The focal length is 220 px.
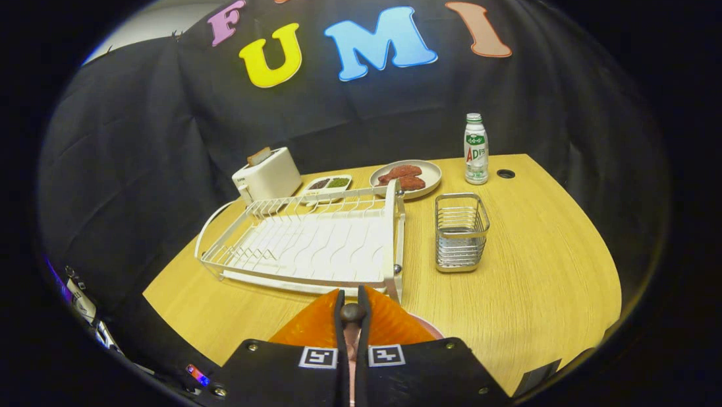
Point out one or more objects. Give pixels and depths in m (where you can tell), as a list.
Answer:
- spoon (352,313): 0.101 m
- metal wire basket (460,232)
- small two-part dish (328,185): 0.670 m
- small bottle (475,150): 0.444 m
- wooden table (544,275)
- white wire dish rack (314,242)

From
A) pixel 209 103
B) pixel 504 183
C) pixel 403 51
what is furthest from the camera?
pixel 209 103

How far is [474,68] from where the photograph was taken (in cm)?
47.7

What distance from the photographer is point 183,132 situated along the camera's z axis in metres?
0.71

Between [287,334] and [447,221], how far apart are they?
359 millimetres

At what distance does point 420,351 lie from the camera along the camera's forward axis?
62mm

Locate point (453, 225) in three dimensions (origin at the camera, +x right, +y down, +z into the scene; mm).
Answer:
(169, 45, 367)

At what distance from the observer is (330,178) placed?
0.72 m

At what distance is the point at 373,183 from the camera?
59.9 centimetres

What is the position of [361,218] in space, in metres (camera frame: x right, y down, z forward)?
(0.002, 0.037, 0.478)

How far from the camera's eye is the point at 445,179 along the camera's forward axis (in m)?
0.57

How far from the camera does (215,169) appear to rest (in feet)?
2.96

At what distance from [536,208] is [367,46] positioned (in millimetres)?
719

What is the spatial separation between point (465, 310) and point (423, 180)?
0.43 meters

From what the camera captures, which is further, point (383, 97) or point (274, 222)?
point (383, 97)

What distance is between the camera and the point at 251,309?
0.28 metres

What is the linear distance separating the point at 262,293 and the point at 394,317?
31.1 cm
